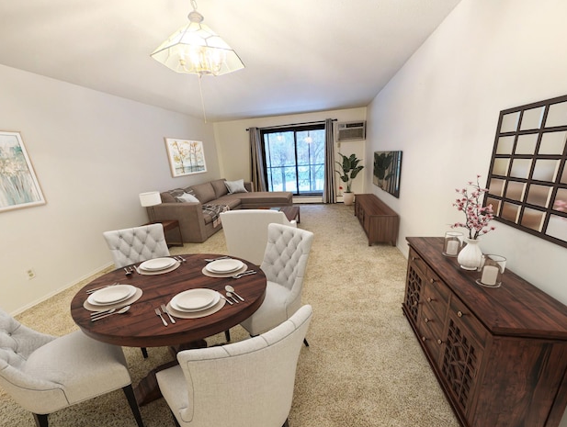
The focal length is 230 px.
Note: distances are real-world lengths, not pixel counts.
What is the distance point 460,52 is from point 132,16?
8.42 ft

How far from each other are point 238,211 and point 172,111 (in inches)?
138

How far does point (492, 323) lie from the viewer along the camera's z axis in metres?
0.94

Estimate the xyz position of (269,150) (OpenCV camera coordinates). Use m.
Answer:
(-0.40, -1.90, 6.78)

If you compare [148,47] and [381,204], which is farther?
[381,204]

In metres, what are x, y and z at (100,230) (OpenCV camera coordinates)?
(-2.60, 0.25, 3.24)

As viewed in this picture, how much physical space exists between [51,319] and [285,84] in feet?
12.9

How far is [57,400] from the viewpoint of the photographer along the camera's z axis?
3.46ft

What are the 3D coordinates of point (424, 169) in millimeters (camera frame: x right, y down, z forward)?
(1557, -489, 2479)

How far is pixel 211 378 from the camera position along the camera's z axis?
2.24 feet

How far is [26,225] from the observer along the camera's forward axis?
2.44m

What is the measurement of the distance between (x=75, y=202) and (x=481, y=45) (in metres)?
4.40

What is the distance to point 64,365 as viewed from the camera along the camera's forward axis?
3.73 ft

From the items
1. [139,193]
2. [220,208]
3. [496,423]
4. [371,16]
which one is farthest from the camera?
[220,208]

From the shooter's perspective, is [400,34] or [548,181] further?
[400,34]

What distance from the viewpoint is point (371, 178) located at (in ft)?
16.9

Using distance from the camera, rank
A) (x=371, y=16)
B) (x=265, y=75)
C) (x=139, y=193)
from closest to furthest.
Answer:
(x=371, y=16), (x=265, y=75), (x=139, y=193)

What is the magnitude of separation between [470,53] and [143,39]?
2.68 m

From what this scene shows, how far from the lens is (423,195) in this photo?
251 cm

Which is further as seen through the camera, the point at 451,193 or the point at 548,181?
the point at 451,193

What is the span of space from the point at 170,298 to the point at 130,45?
2.30 meters

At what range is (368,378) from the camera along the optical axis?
147cm

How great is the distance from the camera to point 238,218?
2672mm
